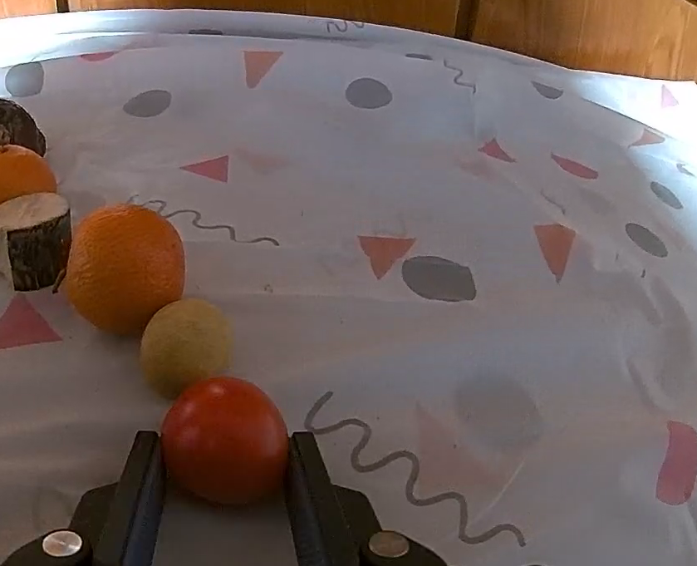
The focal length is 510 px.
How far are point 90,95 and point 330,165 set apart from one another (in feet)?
0.54

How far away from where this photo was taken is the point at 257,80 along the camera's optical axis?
30.5 cm

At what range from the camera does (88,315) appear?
5.27 inches

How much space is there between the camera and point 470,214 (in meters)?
0.24

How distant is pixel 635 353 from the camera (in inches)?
7.21

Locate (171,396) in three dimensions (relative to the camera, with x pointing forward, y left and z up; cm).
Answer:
(12.8, 4.7, -3.1)

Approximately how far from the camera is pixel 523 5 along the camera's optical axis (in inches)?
17.24

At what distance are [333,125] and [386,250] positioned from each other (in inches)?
4.56

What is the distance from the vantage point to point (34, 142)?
20.7 centimetres

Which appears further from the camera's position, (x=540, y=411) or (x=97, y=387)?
(x=540, y=411)

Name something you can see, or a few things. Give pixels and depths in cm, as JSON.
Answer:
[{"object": "yellowish fruit", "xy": [187, 348], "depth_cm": 12.5}, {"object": "cut stub", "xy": [29, 243], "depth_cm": 14.3}, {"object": "red fruit", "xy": [224, 440], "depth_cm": 10.5}]

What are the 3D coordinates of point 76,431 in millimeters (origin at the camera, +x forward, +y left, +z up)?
(114, 69, -39)

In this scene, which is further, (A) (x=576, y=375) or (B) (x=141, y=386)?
(A) (x=576, y=375)

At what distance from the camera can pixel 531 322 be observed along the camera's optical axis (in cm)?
18.6

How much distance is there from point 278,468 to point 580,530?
87 millimetres

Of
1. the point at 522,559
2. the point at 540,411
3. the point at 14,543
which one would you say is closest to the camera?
the point at 14,543

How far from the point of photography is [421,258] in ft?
0.67

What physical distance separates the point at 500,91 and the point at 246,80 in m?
0.17
